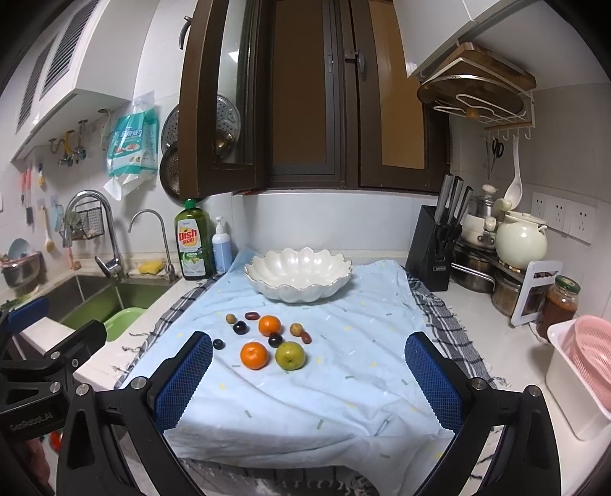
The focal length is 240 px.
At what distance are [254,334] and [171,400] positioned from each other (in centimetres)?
39.6

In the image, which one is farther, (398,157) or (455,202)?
(398,157)

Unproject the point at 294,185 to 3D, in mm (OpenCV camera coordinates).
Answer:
(-50, -279, 818)

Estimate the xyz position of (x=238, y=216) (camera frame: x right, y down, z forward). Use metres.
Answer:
(-0.229, -0.150, 0.732)

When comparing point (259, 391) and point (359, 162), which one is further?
point (359, 162)

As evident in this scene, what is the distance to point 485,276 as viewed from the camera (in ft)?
1.75

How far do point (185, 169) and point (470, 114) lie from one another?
28.12 inches

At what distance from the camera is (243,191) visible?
0.75m

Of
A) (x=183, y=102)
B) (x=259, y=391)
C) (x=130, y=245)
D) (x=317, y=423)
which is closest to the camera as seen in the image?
(x=317, y=423)

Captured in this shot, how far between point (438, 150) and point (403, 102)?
21.5cm

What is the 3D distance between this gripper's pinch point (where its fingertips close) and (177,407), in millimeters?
83

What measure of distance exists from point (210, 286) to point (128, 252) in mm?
522

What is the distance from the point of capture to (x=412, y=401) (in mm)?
267

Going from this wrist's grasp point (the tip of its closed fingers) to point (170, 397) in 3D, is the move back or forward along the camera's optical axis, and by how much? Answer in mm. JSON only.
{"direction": "back", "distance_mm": 66}

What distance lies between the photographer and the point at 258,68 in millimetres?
549

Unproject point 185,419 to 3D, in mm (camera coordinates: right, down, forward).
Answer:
(-171, 218, 237)

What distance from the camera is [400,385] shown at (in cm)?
30.3

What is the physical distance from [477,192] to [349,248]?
0.52 m

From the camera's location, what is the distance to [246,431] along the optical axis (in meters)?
0.24

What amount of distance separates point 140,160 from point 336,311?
0.78m

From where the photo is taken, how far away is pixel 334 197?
2.324 feet

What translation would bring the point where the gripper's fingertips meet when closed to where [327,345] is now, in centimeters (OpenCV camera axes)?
(3.2, 11.5, 28.2)

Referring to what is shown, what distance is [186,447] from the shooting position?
195 mm

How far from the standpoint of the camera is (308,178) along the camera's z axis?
82.7 centimetres

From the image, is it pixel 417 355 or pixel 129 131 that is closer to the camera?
pixel 417 355

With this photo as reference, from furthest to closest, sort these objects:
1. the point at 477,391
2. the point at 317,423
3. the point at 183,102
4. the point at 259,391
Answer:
1. the point at 183,102
2. the point at 259,391
3. the point at 317,423
4. the point at 477,391

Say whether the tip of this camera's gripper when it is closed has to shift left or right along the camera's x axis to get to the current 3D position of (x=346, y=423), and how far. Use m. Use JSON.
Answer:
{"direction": "right", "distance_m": 0.047}
